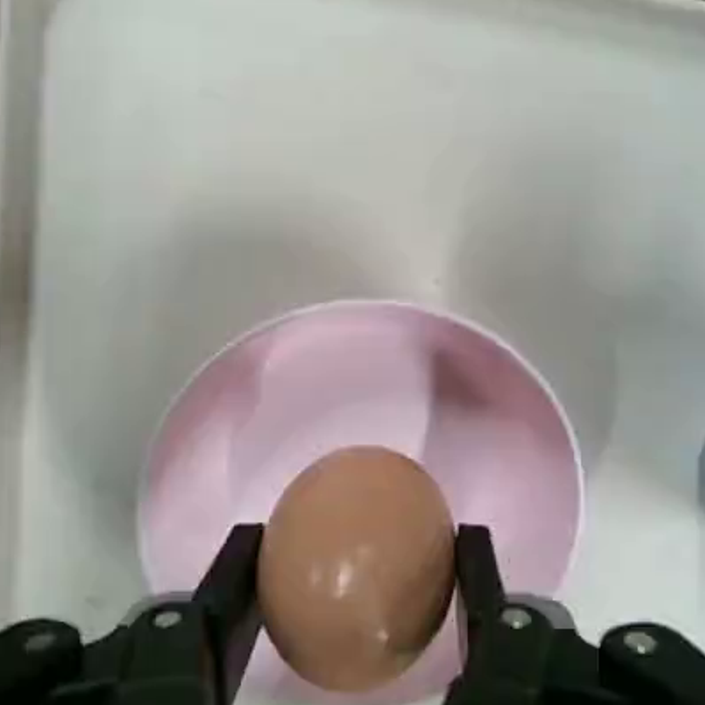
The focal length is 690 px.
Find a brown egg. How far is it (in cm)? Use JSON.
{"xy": [358, 567], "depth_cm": 12.9}
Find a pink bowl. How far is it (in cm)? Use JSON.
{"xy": [346, 374], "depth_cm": 21.9}
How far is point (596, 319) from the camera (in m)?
0.229
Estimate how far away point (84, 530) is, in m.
0.222
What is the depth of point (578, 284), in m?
0.226
